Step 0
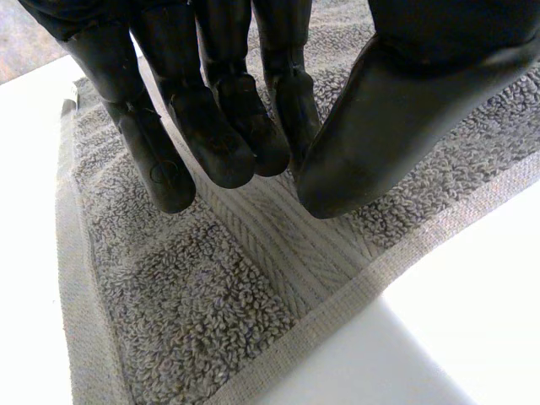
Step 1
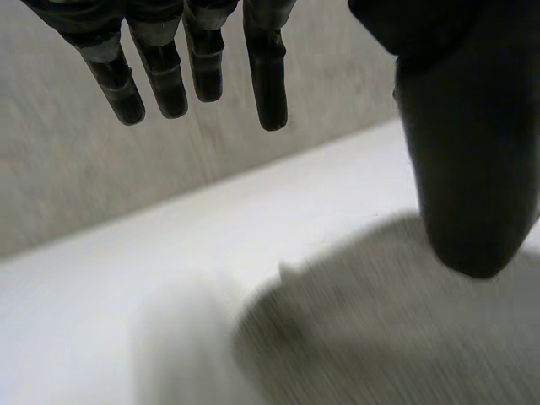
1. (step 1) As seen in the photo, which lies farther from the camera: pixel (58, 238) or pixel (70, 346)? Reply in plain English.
Seen from the camera, of pixel (58, 238) and pixel (70, 346) the further one is pixel (58, 238).
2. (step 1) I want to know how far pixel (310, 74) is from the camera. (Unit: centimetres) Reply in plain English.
From where the picture was taken, pixel (310, 74) is about 72.7 cm away.
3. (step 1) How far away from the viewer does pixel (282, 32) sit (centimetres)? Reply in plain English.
Along the camera's viewing axis, pixel (282, 32) is 67.3 cm out.
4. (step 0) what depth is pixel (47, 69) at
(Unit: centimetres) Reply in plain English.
In camera coordinates, pixel (47, 69) has a depth of 57.5 cm.
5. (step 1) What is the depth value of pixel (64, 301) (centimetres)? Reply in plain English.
Pixel (64, 301) is at a depth of 40.0 cm.
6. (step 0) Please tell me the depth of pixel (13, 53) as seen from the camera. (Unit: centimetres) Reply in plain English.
The estimated depth of pixel (13, 53) from the camera is 57.4 cm.
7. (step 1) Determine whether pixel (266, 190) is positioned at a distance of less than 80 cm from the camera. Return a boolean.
True
